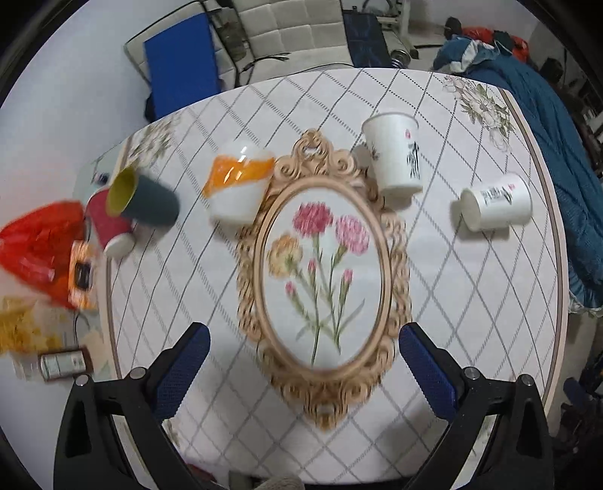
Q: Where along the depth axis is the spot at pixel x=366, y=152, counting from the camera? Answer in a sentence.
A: The camera is 29 cm from the spot at pixel x=366, y=152.
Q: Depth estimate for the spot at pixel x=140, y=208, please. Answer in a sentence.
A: It's about 25 cm away.
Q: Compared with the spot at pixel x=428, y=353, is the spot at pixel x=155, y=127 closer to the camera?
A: No.
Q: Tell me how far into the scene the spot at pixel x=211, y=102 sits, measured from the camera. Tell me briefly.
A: Roughly 35 cm.
